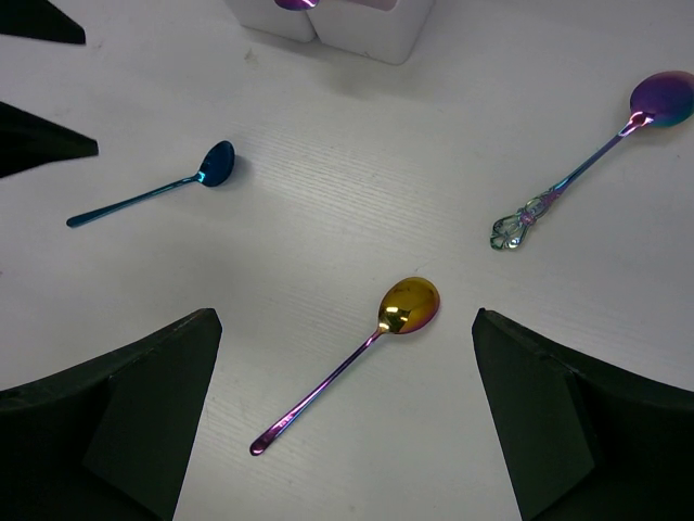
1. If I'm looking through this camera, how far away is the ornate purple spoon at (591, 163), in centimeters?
approx. 32.4cm
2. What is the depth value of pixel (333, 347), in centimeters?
approx. 35.7cm
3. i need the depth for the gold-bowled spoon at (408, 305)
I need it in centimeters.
approx. 33.5cm
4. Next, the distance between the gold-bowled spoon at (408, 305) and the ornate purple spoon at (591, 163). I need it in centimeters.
approx. 17.7cm
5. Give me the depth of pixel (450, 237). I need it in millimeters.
approx. 350mm
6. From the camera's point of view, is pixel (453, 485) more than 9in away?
yep
